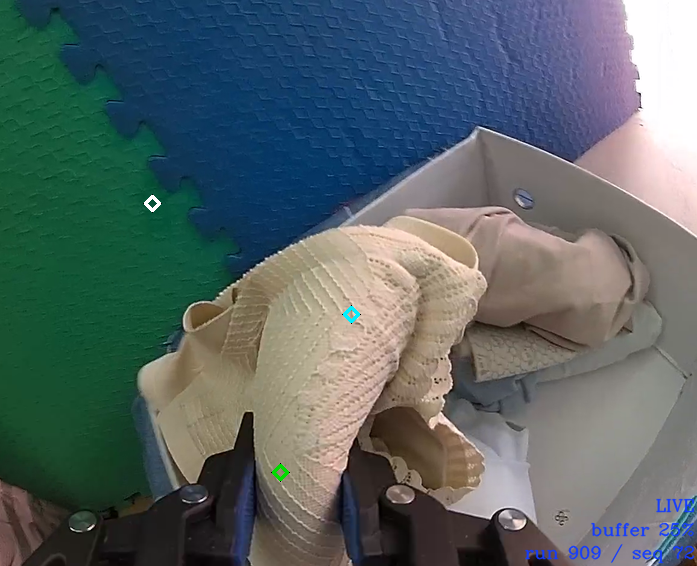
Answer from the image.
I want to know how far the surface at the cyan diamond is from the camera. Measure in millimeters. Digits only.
100
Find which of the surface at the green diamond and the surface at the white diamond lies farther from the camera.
surface at the white diamond
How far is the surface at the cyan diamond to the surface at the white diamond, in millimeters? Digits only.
322
